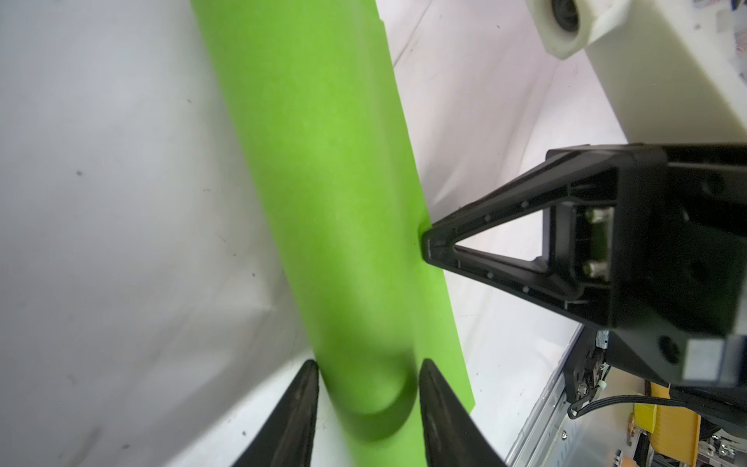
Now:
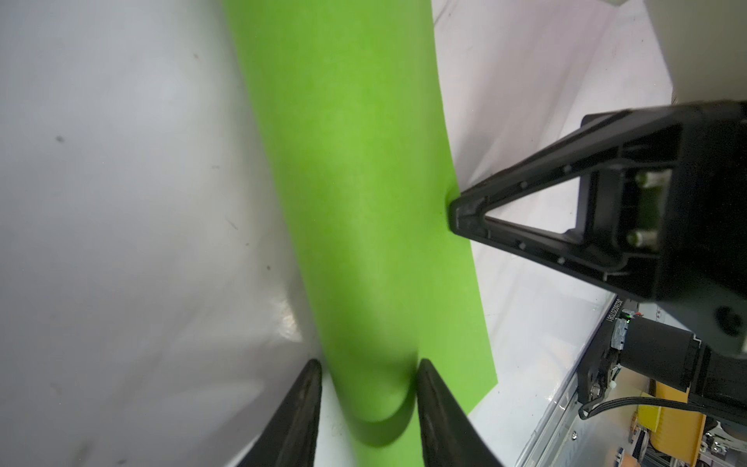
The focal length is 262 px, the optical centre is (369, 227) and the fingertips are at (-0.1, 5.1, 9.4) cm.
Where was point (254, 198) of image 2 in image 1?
[239, 216]
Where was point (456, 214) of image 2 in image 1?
[428, 244]
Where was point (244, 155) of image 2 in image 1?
[230, 180]
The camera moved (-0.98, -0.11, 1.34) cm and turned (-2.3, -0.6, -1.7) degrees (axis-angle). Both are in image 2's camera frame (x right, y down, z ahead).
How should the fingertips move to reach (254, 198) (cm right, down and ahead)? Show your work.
In image 1: (239, 216)
Lens distortion: small, but non-square pixels can throw off triangulation
Depth by eye ≈ 7.9 cm
Right of the camera = (x - centre x) × depth / focal length = (254 - 369) × 7.9 / 262 = -3.5 cm
Down from the camera = (y - centre y) × depth / focal length = (198 - 227) × 7.9 / 262 = -0.9 cm
From the fingertips = (right, down, depth) - fingertips = (-3.5, -0.9, 7.9) - (-0.1, 5.1, 9.4) = (-3.4, -6.0, -1.5) cm
Between the fingers? no
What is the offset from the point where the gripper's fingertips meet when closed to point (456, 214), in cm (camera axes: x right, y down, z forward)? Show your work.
In image 1: (428, 244)
Lens distortion: small
Corrected for the turn = (428, 244) rotated by (2.3, 0.6, 1.7) degrees = (430, 235)
Parallax in x = 430 - 456 = -26 px
Pixels from centre = 430 - 369 = 61 px
Depth = (focal length × move right - pixels from centre × move ahead) / parallax = (262 × (-0.98) - 61 × 1.34) / (-26) = (-256.76 - 81.74) / (-26) = -338.5 / (-26) = 13.0 cm
Right of the camera = (x - centre x) × depth / focal length = (456 - 369) × 13.0 / 262 = 4.3 cm
Down from the camera = (y - centre y) × depth / focal length = (214 - 227) × 13.0 / 262 = -0.6 cm
From the fingertips = (right, down, depth) - fingertips = (4.3, -0.6, 13.0) - (-0.1, 5.1, 9.4) = (4.4, -5.7, 3.6) cm
Between the fingers? no
